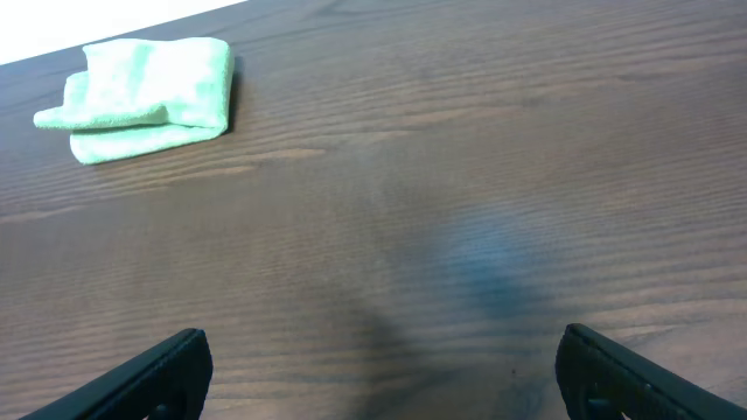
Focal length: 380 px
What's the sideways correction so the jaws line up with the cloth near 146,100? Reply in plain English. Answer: The lateral shift required before the jaws line up with the cloth near 146,100 is 21.0 cm left.
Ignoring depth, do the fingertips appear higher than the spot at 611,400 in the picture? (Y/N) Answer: Y.
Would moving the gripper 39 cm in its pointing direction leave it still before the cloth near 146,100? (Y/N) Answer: N
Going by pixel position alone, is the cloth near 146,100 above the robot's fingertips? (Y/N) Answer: Y.
